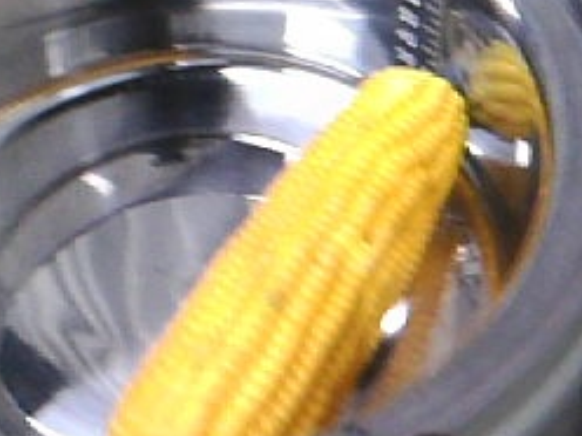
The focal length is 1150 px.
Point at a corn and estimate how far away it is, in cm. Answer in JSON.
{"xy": [264, 352], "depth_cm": 28.8}
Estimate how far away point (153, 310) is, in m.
0.38
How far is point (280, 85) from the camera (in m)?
0.41
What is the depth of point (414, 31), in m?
0.37
